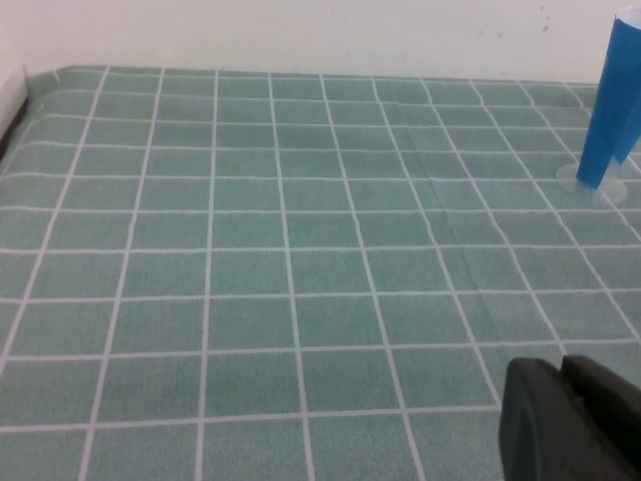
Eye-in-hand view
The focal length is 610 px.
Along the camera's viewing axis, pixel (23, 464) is 26 cm out.
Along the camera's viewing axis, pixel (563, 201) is 46 cm out.
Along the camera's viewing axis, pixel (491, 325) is 35 cm out.
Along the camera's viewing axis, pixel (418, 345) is 33 cm out.
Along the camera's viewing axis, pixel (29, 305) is 33 cm out.
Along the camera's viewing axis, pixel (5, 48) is 55 cm out.
